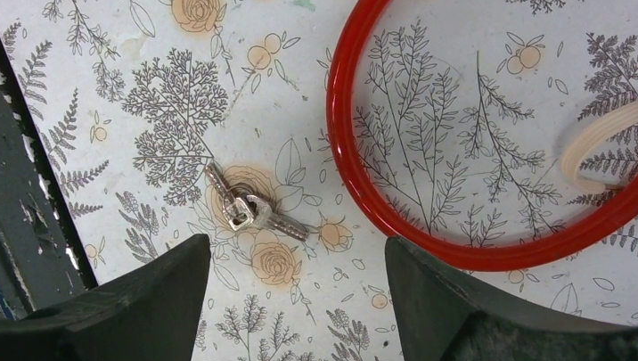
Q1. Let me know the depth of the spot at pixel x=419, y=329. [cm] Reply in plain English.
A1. From where the picture was taken, the spot at pixel x=419, y=329 is about 10.8 cm away.

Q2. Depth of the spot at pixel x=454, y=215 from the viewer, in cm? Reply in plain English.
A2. The range from the camera to the spot at pixel x=454, y=215 is 21.2 cm.

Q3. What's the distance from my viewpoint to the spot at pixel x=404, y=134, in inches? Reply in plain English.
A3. The spot at pixel x=404, y=134 has a depth from the camera of 8.1 in.

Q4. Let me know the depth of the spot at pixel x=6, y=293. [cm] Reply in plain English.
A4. In camera coordinates, the spot at pixel x=6, y=293 has a depth of 23.6 cm.

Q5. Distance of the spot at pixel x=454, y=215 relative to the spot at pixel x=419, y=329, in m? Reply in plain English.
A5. Measured point to point, the spot at pixel x=419, y=329 and the spot at pixel x=454, y=215 are 0.115 m apart.

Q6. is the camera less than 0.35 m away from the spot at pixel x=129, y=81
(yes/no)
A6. yes

